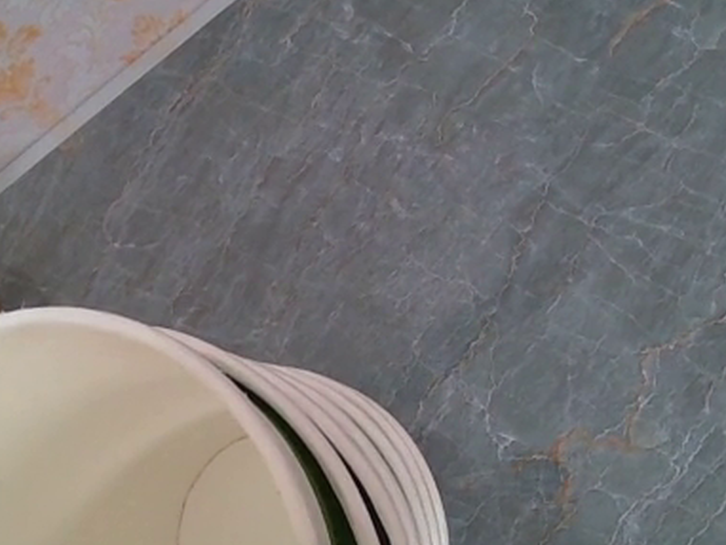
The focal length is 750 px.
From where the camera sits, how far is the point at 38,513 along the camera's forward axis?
0.14 metres

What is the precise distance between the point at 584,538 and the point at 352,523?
7.89 inches

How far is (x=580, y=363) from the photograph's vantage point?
29.1cm

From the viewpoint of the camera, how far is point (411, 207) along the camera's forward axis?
1.060ft

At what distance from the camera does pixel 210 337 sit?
12.88 inches

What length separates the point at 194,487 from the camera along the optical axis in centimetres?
16.8

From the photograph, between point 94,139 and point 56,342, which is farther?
point 94,139

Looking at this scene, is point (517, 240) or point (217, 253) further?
point (217, 253)

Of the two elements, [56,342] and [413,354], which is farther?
[413,354]

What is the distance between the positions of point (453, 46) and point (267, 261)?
0.13 meters

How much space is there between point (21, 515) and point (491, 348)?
0.20 metres

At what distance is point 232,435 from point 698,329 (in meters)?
0.20

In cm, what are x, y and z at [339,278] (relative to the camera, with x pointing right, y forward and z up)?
(-1.0, 32.1, -0.3)

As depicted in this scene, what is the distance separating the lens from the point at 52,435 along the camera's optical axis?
0.444 feet

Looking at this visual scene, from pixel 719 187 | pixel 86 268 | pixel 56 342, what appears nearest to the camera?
pixel 56 342

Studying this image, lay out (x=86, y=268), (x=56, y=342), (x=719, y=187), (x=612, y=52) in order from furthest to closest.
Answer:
(x=86, y=268) → (x=612, y=52) → (x=719, y=187) → (x=56, y=342)

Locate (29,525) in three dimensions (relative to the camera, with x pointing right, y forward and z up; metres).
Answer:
(-0.065, 0.138, -0.049)

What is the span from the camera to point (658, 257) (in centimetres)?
29.6

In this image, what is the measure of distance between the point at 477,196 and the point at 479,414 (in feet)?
0.30

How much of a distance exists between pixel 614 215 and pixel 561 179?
0.03m

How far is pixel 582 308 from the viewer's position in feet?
0.97

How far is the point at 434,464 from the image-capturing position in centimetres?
29.2

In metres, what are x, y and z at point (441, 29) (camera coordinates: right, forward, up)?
(0.035, 0.343, 0.109)
